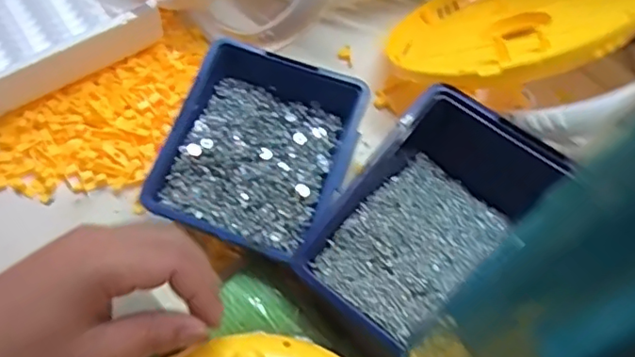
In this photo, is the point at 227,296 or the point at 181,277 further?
the point at 227,296

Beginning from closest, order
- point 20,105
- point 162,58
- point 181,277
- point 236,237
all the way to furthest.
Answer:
point 181,277 → point 236,237 → point 20,105 → point 162,58

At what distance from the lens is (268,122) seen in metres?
0.424

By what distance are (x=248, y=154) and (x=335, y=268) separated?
0.103 m

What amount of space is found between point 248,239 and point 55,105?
0.198 meters

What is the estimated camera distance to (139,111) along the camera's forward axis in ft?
1.431

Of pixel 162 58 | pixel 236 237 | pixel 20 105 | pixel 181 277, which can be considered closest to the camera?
pixel 181 277

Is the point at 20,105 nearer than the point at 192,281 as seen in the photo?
No

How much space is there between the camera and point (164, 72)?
1.490 feet

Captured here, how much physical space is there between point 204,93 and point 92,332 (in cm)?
19.3

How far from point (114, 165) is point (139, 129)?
0.034 meters

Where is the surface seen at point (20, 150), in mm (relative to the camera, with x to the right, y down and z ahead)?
(-226, -21, 418)

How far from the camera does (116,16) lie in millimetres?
432

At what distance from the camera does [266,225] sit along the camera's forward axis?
0.385m

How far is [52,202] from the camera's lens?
0.410 meters

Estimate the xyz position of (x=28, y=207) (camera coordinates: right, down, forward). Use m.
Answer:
(-0.213, 0.022, 0.407)

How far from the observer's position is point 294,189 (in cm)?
39.3

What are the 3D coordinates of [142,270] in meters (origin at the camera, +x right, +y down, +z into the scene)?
(-0.087, 0.046, 0.282)

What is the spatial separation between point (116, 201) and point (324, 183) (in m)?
0.157

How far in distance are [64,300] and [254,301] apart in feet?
0.443

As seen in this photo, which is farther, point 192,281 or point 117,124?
point 117,124

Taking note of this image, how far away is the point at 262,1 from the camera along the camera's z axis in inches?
20.74

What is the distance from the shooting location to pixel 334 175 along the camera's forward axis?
38.9 centimetres
